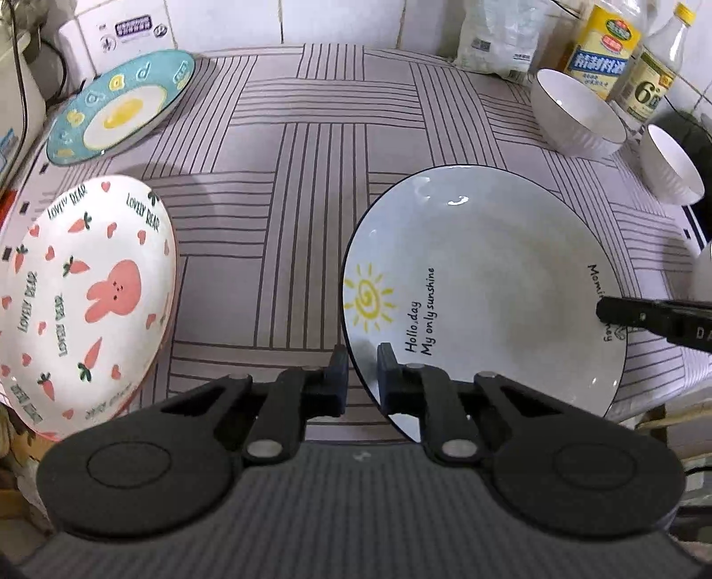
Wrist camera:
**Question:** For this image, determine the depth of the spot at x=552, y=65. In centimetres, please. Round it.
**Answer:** I'd estimate 35 cm.

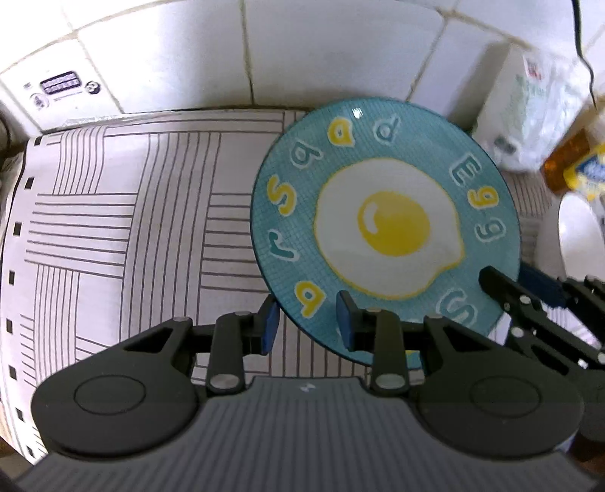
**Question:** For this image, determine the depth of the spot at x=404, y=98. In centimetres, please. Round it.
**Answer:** I'd estimate 25 cm.

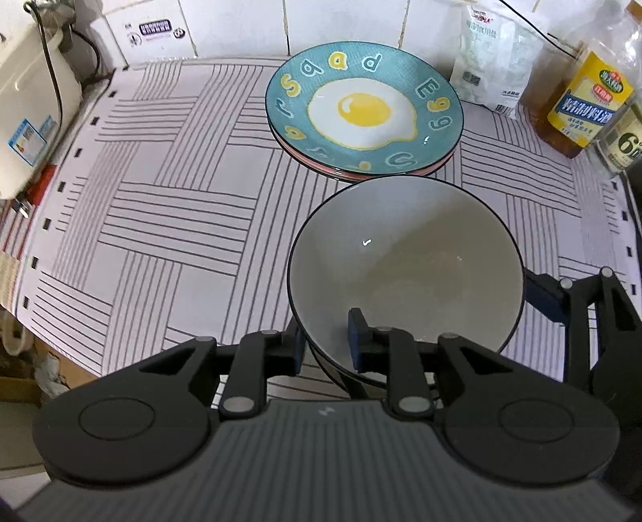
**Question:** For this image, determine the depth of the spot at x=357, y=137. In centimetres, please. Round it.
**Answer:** I'd estimate 29 cm.

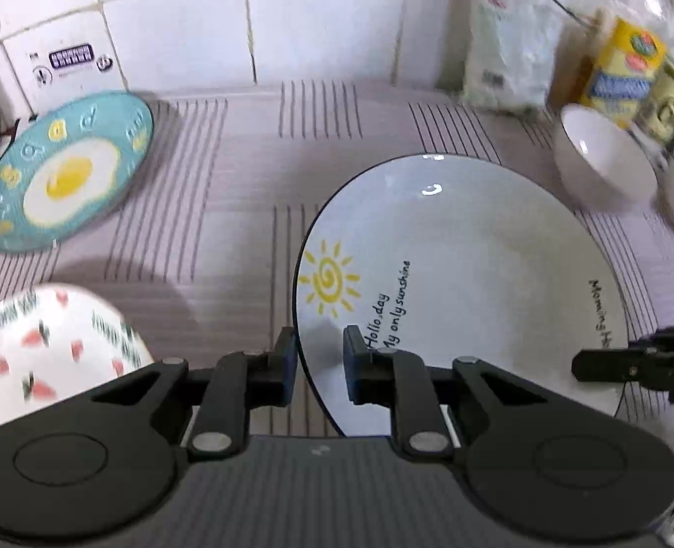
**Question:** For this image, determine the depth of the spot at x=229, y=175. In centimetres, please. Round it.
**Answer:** I'd estimate 30 cm.

